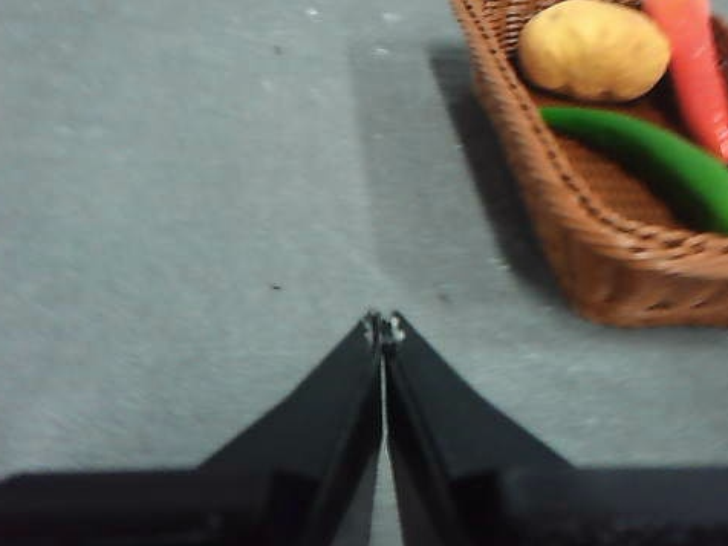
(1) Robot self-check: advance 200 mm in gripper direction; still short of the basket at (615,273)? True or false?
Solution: false
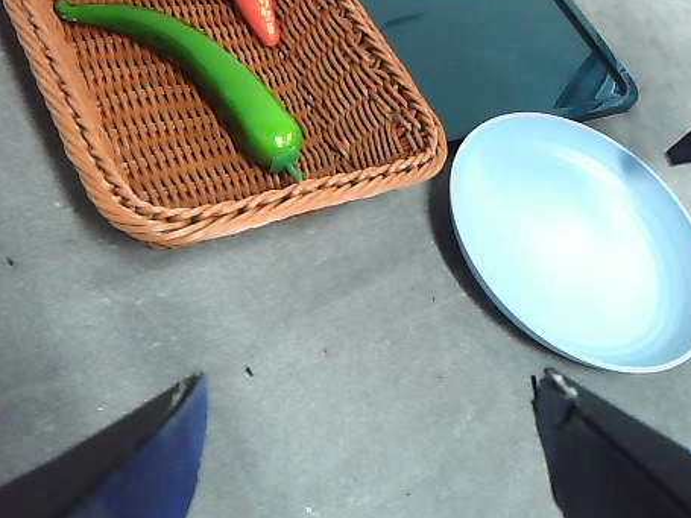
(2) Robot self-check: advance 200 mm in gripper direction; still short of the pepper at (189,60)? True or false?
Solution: true
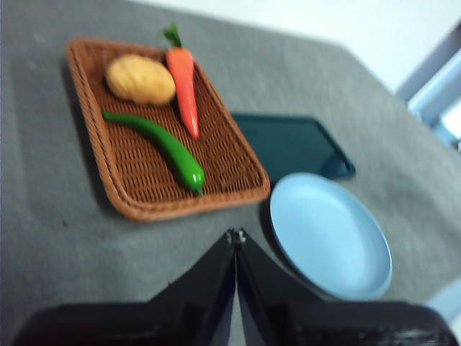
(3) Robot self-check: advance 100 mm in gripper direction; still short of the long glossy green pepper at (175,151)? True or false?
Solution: true
